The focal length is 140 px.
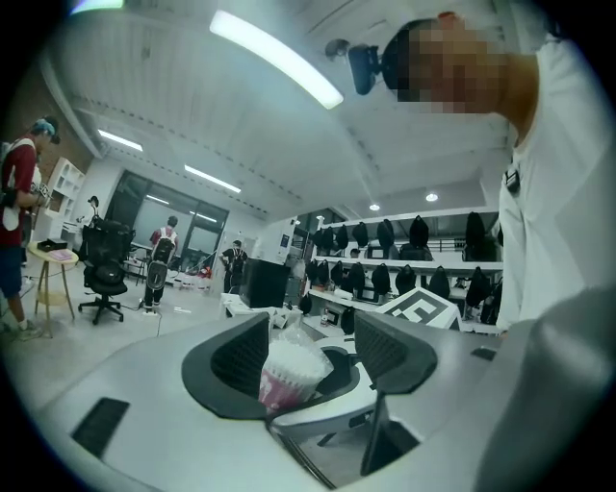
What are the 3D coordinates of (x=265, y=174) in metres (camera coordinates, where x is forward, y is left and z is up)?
(2.697, 0.924, 1.400)

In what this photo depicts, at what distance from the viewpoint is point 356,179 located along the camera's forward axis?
229.3cm

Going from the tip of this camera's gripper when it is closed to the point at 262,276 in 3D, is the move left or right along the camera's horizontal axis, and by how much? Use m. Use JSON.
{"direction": "left", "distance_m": 0.491}

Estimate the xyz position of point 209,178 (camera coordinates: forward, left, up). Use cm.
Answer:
(235.1, 197.5, 127.6)

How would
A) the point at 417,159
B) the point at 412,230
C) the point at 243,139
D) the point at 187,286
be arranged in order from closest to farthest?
1. the point at 412,230
2. the point at 417,159
3. the point at 243,139
4. the point at 187,286

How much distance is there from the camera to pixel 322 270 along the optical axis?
5.322 ft

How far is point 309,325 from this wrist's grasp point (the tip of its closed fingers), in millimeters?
1692

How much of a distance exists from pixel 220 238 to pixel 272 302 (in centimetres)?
336.9

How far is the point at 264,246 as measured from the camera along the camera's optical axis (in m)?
4.781

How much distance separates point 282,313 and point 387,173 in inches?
94.45

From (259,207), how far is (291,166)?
242.7 cm

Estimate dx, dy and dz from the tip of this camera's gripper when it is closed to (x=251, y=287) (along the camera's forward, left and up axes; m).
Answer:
(1.207, 0.582, -0.374)

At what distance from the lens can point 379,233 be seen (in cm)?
126.8

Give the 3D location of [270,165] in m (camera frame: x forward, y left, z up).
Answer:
(2.407, 0.728, 1.418)

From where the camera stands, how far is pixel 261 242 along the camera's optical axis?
15.495 feet

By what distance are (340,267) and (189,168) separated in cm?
310.1

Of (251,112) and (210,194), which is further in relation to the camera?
(210,194)

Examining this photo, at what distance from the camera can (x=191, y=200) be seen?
3498mm

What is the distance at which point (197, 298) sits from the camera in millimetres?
2718

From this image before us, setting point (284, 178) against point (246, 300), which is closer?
point (246, 300)

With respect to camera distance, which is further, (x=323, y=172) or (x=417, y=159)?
(x=323, y=172)

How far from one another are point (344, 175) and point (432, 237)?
163.8 cm

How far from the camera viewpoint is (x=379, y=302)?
4.254 feet

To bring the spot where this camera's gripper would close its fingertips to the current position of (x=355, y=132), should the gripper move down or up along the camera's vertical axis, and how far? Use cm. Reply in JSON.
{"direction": "up", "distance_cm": 138.8}

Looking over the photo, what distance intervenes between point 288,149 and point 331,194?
1309mm

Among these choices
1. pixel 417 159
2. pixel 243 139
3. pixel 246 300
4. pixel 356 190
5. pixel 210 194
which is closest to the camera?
pixel 246 300

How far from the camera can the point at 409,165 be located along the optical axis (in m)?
1.669
